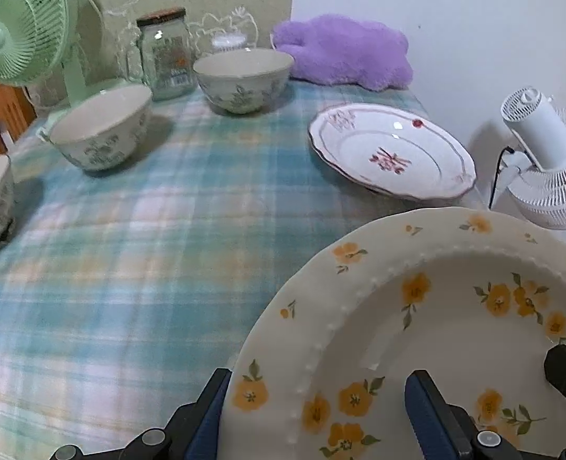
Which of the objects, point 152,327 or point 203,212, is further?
point 203,212

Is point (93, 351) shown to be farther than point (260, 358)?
Yes

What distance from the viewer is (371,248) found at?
12.0 cm

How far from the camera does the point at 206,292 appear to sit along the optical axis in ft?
0.737

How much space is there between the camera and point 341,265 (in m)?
0.116

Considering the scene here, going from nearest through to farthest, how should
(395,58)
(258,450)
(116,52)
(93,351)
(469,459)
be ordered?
(469,459) → (258,450) → (93,351) → (395,58) → (116,52)

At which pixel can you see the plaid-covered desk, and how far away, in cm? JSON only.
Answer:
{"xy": [109, 290], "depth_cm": 22.5}

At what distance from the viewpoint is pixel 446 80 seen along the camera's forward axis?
1.790ft

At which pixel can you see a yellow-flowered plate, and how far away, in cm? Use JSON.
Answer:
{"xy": [449, 342], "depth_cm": 11.7}

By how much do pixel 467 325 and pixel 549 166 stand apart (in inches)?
21.63

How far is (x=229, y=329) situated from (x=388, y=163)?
0.236m

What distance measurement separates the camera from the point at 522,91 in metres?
0.429

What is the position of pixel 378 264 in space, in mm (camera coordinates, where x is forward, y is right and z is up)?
(115, 35, -12)

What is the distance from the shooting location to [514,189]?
520mm

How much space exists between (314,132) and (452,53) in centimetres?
43.1

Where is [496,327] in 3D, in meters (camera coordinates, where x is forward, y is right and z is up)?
(0.116, 0.095, -0.041)

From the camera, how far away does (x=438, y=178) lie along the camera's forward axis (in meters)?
0.311

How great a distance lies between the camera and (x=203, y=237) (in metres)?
0.259

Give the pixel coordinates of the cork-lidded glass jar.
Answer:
(164, 54)

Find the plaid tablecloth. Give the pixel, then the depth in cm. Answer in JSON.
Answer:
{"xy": [109, 264], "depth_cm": 24.2}

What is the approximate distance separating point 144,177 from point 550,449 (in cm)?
38.6
